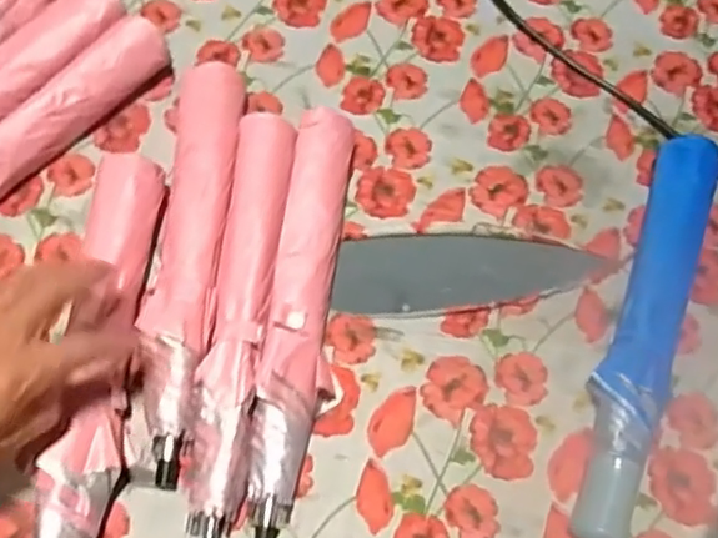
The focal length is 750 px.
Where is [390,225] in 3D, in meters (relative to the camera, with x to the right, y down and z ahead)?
(0.026, -0.036, 0.612)

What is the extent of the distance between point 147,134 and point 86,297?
0.564 feet

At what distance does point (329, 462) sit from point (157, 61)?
0.367m

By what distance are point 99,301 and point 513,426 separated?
31.2cm

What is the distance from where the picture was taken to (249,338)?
1.747 ft

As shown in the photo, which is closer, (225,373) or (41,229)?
(225,373)

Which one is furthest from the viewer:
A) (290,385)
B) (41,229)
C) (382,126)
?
(382,126)

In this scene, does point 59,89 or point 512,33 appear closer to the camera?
point 59,89

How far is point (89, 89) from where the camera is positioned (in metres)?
0.610

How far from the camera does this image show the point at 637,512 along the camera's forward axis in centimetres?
53.1

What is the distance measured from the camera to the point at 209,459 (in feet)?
1.655

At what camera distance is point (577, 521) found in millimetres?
516

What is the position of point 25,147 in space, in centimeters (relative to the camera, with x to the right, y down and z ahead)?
(-26.2, -9.5, 59.3)

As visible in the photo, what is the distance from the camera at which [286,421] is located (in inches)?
20.13

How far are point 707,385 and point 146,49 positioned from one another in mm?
530

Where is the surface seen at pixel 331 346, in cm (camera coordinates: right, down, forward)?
(-2.1, 5.9, 56.9)

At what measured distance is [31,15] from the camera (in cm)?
63.7

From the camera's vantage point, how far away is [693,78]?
704 millimetres

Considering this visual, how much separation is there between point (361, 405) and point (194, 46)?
359mm

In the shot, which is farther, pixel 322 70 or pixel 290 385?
pixel 322 70

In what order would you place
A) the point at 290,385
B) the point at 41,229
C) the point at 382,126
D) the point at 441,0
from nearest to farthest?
1. the point at 290,385
2. the point at 41,229
3. the point at 382,126
4. the point at 441,0

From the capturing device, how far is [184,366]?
1.729ft

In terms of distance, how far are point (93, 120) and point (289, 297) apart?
0.771 feet
